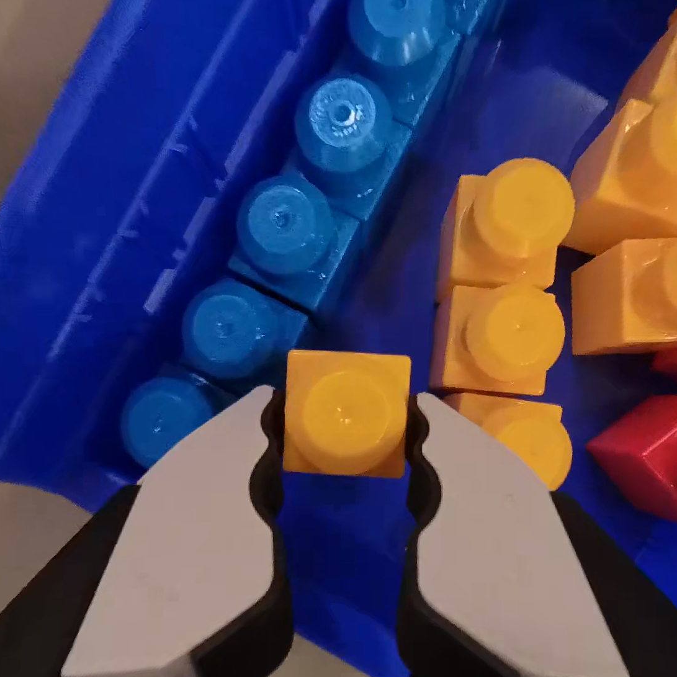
I'd like to know how much farther the point at x=311, y=340 is than the point at x=233, y=514 from where the camera is.
1: 10.0 cm 2: 19.0 cm 3: 5.2 cm
1

Would you say the point at x=319, y=83 is behind the point at x=185, y=654, depth-wise, from the camera's view?
1: No 2: Yes
2

what is distance of the point at x=499, y=350 to the camera
1: 8.4 cm 2: 13.7 cm
2

